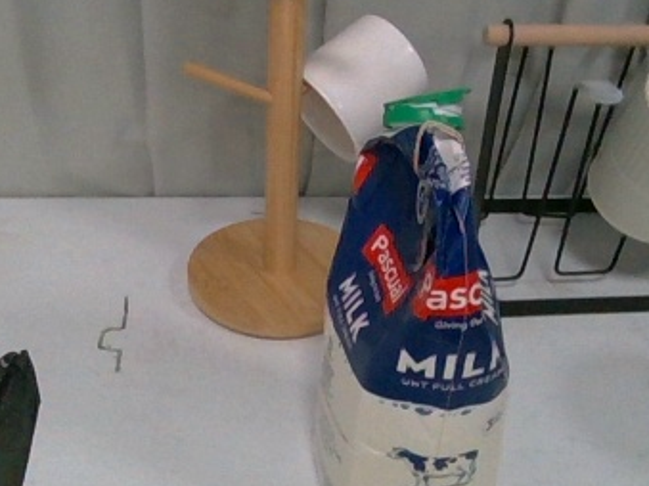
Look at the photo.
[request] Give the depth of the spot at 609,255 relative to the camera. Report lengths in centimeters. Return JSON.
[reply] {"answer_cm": 58.3}
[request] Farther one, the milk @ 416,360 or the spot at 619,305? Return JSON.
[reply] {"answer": "spot at 619,305"}
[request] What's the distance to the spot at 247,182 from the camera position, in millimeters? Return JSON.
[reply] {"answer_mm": 624}
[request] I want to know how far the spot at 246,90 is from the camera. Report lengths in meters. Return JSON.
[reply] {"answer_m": 0.439}
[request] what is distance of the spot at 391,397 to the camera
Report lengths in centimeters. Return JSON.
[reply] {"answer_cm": 30.1}
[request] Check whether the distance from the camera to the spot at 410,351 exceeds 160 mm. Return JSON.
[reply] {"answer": true}
